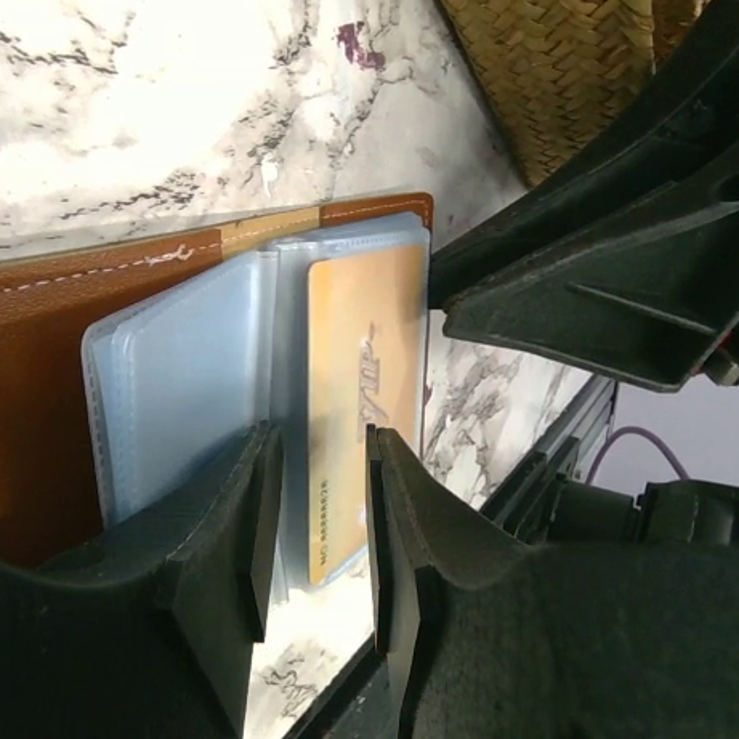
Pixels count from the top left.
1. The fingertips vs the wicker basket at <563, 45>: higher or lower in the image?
The fingertips are lower in the image.
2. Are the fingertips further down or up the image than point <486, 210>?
The fingertips are further down in the image.
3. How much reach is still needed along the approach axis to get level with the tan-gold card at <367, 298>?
0.04 meters.
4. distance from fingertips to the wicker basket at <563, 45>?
Around 0.14 meters, I'd say.
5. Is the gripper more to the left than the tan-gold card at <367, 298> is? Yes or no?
Yes
